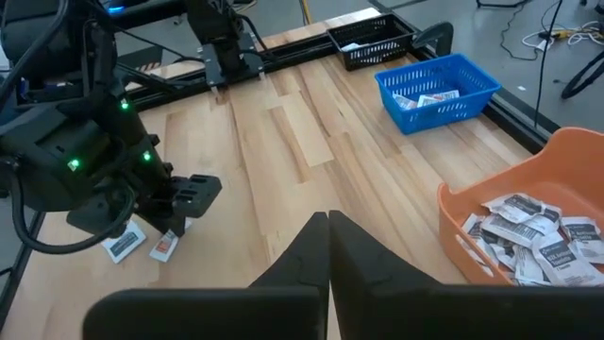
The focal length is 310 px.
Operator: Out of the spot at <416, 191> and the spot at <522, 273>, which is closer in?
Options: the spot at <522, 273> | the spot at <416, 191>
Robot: the spot at <522, 273>
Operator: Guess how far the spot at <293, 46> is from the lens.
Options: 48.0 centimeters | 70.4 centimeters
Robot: 70.4 centimeters
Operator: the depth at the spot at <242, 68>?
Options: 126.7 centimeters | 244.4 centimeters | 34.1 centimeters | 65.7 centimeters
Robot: 65.7 centimeters
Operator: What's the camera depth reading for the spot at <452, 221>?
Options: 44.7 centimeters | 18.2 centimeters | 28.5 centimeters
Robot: 28.5 centimeters
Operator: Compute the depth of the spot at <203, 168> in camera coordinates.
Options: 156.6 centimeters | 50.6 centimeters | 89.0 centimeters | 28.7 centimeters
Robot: 50.6 centimeters
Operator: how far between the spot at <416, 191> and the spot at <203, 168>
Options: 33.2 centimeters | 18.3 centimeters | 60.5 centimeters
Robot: 33.2 centimeters
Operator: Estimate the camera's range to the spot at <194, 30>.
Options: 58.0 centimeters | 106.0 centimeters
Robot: 58.0 centimeters
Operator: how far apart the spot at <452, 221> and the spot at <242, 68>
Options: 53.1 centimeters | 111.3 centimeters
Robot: 53.1 centimeters
